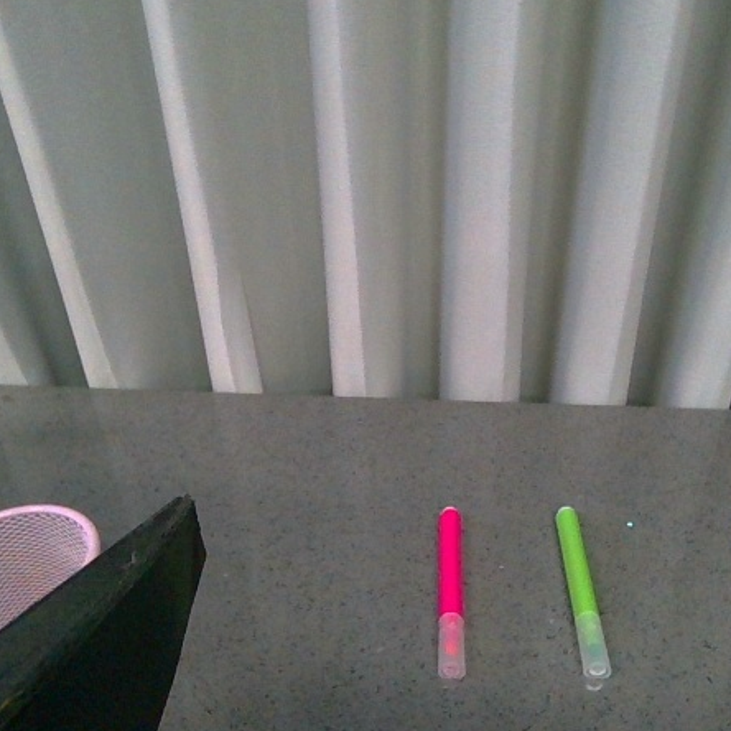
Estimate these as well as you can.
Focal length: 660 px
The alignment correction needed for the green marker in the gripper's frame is 10.5 centimeters to the right and 26.4 centimeters down.
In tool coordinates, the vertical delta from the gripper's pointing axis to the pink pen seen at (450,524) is 26.5 centimeters down.
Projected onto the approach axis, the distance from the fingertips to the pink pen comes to 28.2 centimeters.
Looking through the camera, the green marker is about 43.3 centimeters away.
